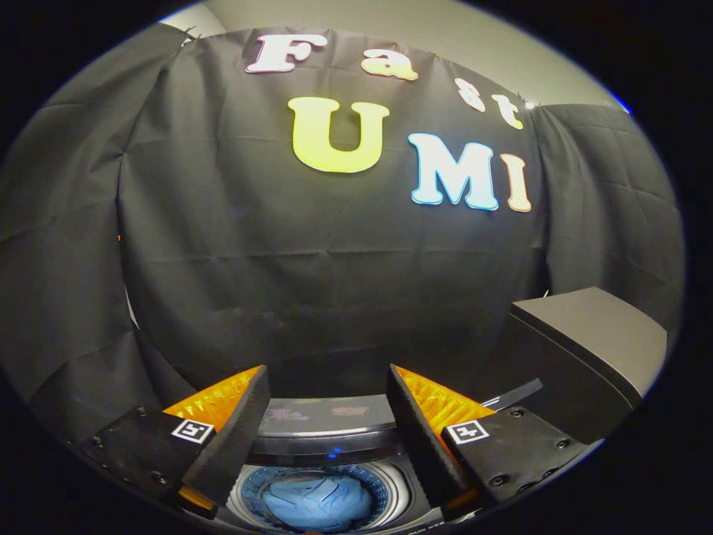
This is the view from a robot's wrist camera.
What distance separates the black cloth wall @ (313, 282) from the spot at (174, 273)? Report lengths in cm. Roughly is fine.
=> 40
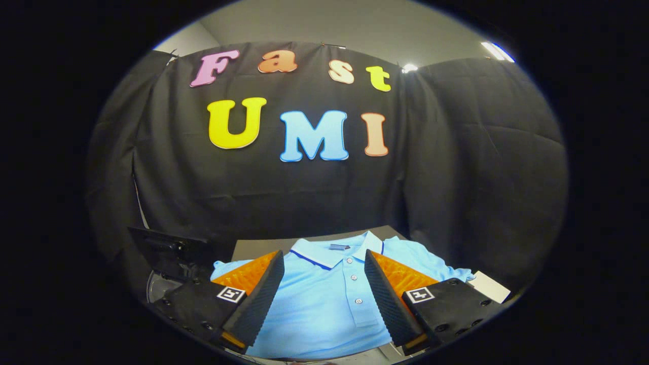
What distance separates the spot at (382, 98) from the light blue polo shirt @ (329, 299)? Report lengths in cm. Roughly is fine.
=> 117
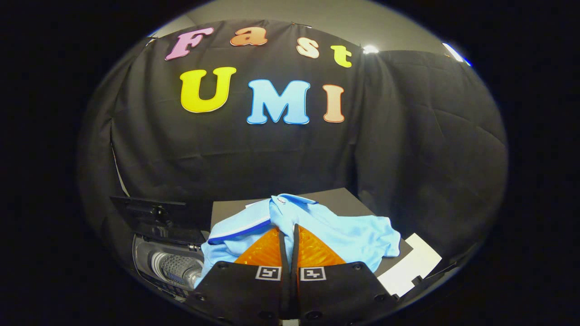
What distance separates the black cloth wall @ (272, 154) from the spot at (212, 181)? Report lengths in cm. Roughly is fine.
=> 40
